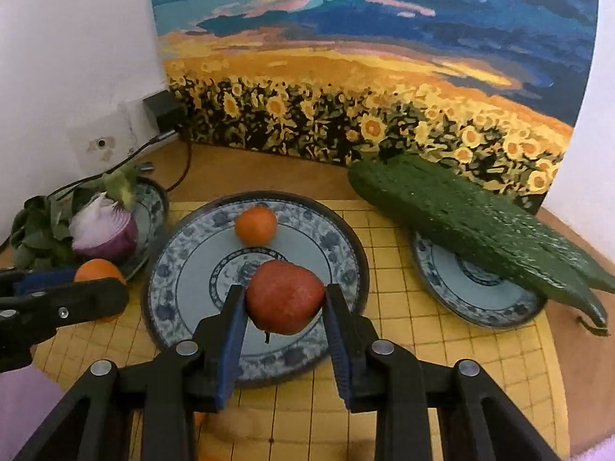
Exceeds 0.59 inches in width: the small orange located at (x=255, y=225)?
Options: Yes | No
Yes
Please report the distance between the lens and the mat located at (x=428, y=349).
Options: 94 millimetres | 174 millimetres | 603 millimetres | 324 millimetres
174 millimetres
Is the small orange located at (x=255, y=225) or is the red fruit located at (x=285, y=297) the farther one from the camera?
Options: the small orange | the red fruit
the small orange
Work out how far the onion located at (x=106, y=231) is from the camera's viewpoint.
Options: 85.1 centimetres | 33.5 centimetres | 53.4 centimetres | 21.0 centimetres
21.0 centimetres
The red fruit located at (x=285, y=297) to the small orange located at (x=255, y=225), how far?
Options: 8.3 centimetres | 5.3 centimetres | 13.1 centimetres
13.1 centimetres
